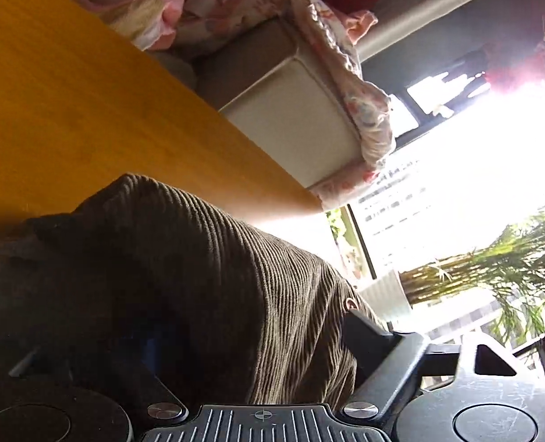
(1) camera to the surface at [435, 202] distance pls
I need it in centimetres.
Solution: 243.3 centimetres.
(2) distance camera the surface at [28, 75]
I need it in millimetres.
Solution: 160 millimetres.
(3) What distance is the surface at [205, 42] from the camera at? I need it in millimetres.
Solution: 524 millimetres.
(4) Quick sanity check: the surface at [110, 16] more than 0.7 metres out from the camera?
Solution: No.
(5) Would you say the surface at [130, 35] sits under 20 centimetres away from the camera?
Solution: No.
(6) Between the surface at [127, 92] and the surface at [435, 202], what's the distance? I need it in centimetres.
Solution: 260.4 centimetres.
